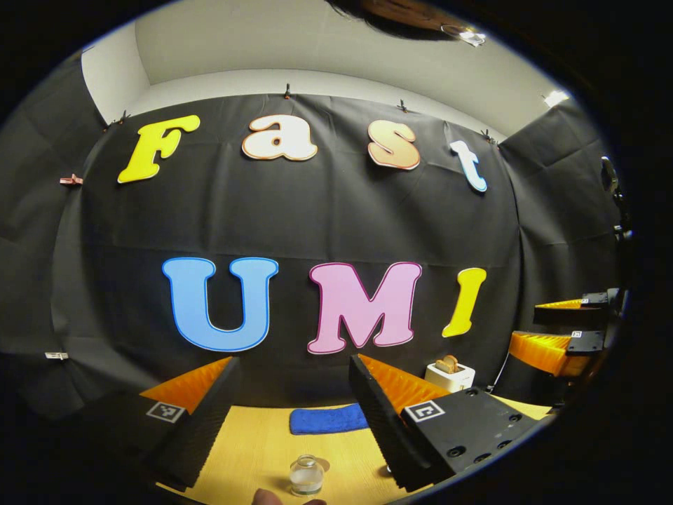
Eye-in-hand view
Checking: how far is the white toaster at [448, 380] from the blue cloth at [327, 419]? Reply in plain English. distance from the white toaster at [448, 380] to the blue cloth at [327, 419] is roughly 433mm
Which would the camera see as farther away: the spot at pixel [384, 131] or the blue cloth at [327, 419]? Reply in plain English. Of the pair the spot at pixel [384, 131] and the blue cloth at [327, 419], the one farther out is the spot at pixel [384, 131].
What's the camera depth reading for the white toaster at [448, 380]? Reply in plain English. Relative to the camera, the white toaster at [448, 380] sits at a depth of 581mm.
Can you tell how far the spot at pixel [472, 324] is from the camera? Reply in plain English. As far as I can tell, the spot at pixel [472, 324] is 734mm from the camera.
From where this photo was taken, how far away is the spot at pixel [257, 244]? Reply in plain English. The range from the camera to the spot at pixel [257, 244] is 556mm.
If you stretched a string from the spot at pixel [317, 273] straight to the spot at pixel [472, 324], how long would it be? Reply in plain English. The spot at pixel [317, 273] and the spot at pixel [472, 324] are 672mm apart.
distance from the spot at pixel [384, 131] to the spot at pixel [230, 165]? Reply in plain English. Going straight from the spot at pixel [384, 131] to the spot at pixel [230, 165] covers 556mm.
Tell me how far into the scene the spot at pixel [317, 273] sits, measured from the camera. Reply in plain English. The spot at pixel [317, 273] lies at roughly 585mm from the camera.
